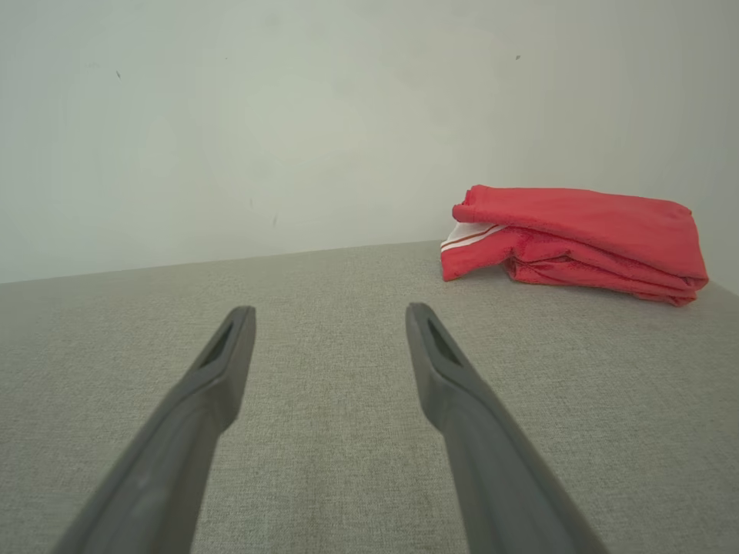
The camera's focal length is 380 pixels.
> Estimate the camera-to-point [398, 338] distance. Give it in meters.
~0.291 metres
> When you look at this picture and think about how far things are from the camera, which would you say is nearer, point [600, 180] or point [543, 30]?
point [543, 30]
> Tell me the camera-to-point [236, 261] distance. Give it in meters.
~0.464 metres
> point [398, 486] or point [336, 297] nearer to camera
point [398, 486]
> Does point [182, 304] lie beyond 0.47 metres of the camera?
no
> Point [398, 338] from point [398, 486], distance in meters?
~0.120 metres
